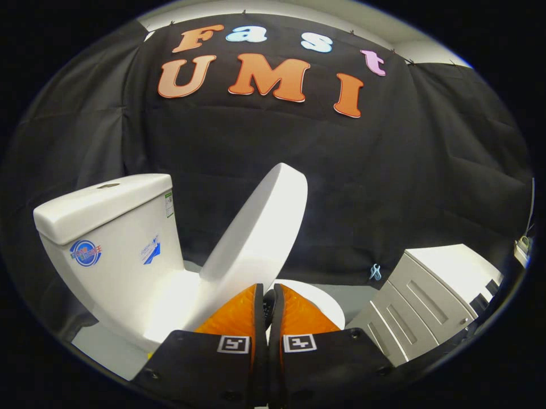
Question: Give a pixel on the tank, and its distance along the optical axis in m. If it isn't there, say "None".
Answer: <114, 227>, 0.22 m

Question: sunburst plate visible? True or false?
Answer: False

